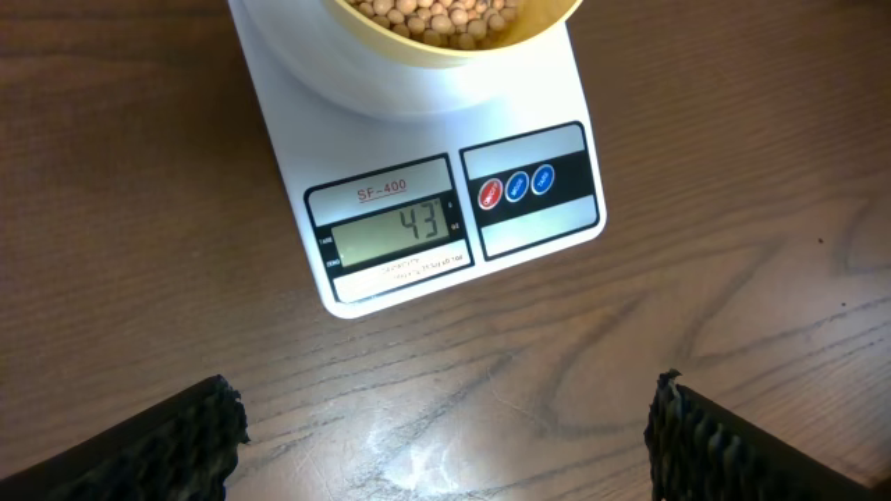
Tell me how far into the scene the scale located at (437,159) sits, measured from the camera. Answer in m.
Approx. 0.209 m.
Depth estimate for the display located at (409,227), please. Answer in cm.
Approx. 21.0 cm.
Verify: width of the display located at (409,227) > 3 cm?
No.
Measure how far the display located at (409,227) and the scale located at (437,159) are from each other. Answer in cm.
Approx. 3.4 cm.
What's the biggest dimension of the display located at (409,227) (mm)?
Approx. 51 mm.
